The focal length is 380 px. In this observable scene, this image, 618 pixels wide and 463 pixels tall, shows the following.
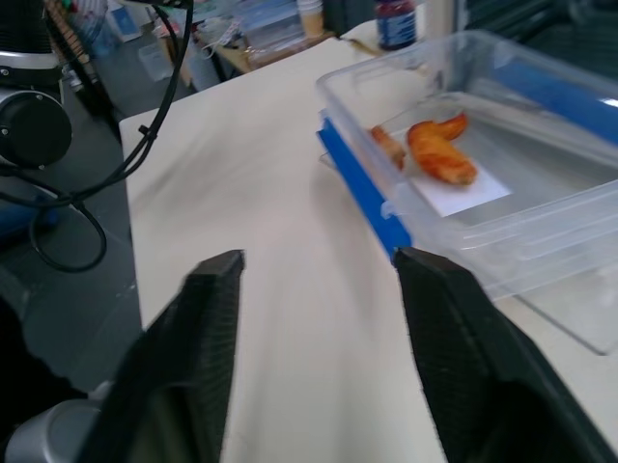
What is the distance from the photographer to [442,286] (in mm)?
72

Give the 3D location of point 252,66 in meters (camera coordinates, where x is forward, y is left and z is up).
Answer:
(1.023, 0.138, 0.440)

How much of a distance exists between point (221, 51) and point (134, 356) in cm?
129.5

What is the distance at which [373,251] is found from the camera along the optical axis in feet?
0.94

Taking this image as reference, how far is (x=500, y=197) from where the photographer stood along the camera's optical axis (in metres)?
0.28

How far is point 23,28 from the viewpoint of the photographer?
0.29 meters

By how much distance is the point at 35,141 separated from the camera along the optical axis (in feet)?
0.99

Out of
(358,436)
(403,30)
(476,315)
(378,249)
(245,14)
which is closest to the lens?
(476,315)

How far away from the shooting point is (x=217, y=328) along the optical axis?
7.0 cm

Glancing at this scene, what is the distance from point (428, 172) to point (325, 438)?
0.660 ft

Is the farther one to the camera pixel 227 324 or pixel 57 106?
pixel 57 106

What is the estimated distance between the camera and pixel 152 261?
33.0 centimetres

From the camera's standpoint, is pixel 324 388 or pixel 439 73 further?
pixel 439 73

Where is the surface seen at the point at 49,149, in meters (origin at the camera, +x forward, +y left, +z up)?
(0.312, 0.210, 0.067)

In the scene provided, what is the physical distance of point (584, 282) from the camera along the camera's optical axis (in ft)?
0.71

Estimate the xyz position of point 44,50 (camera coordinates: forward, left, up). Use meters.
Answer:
(0.300, 0.207, 0.143)

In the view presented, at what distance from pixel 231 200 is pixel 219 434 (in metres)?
0.32

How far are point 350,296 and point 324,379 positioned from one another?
2.40 inches

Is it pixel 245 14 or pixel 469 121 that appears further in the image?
pixel 245 14

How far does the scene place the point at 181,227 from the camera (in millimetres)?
363

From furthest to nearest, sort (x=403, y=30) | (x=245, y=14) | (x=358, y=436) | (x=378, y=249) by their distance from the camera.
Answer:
(x=245, y=14) > (x=403, y=30) > (x=378, y=249) > (x=358, y=436)

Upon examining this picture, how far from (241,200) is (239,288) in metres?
0.29

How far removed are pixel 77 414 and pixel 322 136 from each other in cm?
38.2
